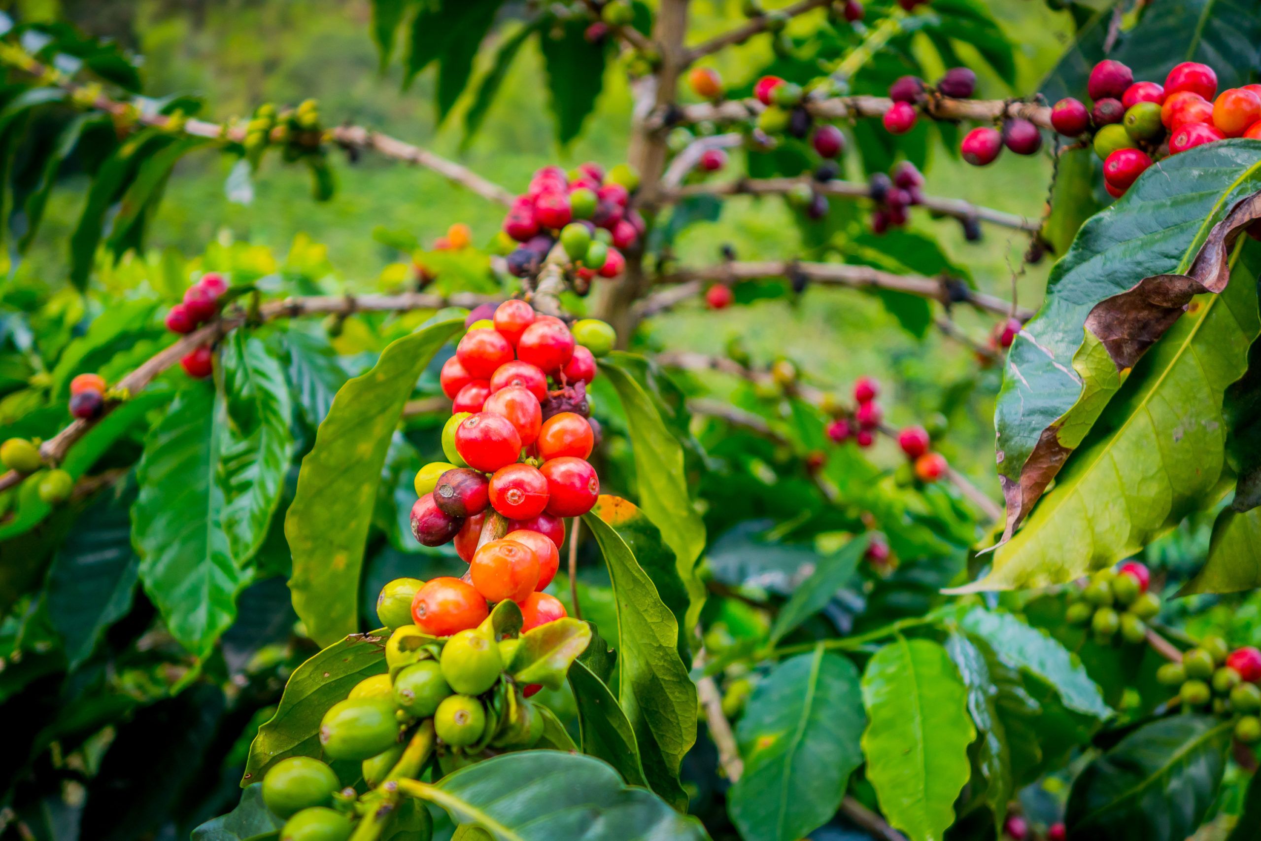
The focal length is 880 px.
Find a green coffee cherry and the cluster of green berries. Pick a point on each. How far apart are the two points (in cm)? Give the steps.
Green coffee cherry: at (298, 786), depth: about 16.4 cm
Cluster of green berries: at (1116, 604), depth: about 39.3 cm
Gap across the image: about 28.0 cm
Depth gap = 39.3 - 16.4 = 22.9 cm
Distance = sqrt(gap across the image^2 + depth gap^2) = sqrt(28.0^2 + 22.9^2) = 36.2 cm
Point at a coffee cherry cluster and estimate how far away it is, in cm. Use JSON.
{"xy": [510, 464], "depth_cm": 20.3}
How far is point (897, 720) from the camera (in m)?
0.301
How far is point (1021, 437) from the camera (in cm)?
20.0
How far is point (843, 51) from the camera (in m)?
0.503
